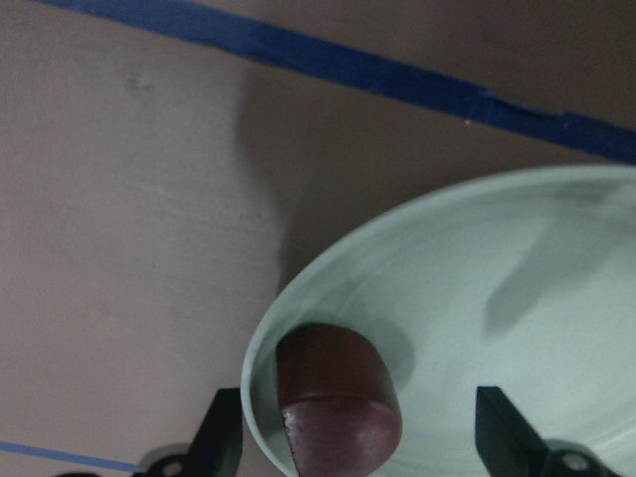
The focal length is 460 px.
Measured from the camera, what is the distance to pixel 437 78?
123 mm

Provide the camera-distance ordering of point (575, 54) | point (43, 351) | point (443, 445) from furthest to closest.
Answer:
point (443, 445), point (43, 351), point (575, 54)

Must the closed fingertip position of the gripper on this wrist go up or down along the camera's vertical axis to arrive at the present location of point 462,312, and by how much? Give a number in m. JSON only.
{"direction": "up", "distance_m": 0.031}

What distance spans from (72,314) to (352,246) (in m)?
0.124

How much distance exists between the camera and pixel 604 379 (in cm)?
18.9

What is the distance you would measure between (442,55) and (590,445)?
19.4 centimetres

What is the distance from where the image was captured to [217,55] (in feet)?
0.401

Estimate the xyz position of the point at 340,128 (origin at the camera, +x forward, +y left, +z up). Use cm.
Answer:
(13.3, -0.5, 3.1)

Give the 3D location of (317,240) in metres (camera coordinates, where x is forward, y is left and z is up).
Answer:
(0.156, 0.002, -0.001)

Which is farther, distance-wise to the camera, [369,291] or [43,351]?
[43,351]

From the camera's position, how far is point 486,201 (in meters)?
0.133

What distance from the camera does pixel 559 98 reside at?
0.410 ft

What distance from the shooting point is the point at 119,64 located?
0.409ft

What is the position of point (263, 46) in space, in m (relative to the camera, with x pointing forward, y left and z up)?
(0.121, 0.015, 0.050)

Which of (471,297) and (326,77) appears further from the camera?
(471,297)

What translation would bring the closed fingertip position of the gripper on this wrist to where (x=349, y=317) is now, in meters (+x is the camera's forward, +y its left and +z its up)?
(0.011, 0.002, 0.029)

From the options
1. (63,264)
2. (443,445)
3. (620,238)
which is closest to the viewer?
(620,238)

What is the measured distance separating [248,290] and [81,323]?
0.073m

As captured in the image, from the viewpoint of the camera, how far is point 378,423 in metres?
0.154

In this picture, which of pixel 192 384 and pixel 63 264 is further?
pixel 192 384

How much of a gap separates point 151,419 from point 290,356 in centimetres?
10.9

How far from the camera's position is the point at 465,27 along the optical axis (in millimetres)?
116

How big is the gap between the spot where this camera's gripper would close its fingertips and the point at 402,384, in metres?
0.042

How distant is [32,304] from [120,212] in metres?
0.065

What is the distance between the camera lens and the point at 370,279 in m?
0.160

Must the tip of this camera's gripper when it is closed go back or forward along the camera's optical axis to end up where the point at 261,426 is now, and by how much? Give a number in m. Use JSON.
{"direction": "forward", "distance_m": 0.020}
